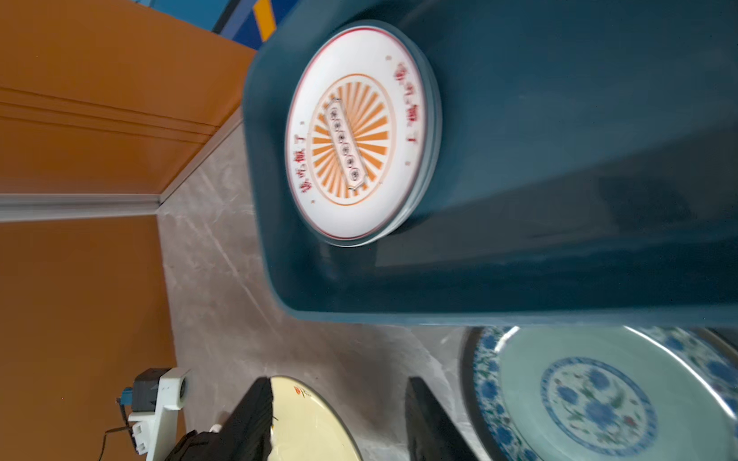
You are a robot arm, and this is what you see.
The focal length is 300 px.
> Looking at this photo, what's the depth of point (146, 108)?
427 mm
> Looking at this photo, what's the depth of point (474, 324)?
174 mm
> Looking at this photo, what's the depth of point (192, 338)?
631 mm
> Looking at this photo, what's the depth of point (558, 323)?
151 mm
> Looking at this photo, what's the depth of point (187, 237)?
612 mm
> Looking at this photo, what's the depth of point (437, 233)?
259 mm
